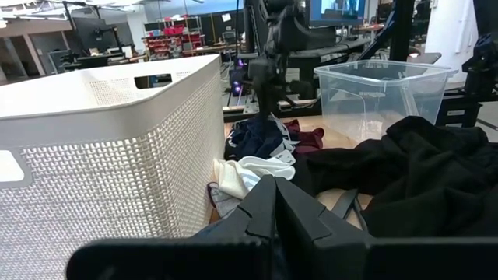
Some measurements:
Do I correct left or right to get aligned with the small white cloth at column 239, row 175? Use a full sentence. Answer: Compared with the jaws, the small white cloth at column 239, row 175 is off to the left.
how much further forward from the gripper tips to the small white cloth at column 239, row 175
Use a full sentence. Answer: The gripper's remaining advance to be level with the small white cloth at column 239, row 175 is 21.5 centimeters.
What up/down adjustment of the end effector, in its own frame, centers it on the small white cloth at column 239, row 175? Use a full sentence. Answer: The TCP, moving up or down in the gripper frame to center on the small white cloth at column 239, row 175, needs to go 10.6 centimeters down.
